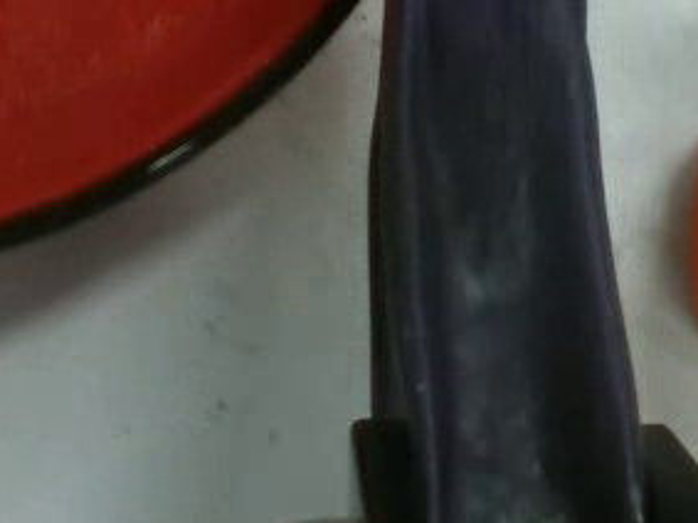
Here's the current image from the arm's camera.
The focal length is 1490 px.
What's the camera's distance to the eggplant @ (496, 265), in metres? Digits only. 0.17
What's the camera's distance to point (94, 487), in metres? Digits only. 0.27
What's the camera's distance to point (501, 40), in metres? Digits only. 0.18
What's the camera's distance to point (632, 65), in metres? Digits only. 0.30
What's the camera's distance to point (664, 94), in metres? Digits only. 0.29
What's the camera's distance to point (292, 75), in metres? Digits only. 0.26
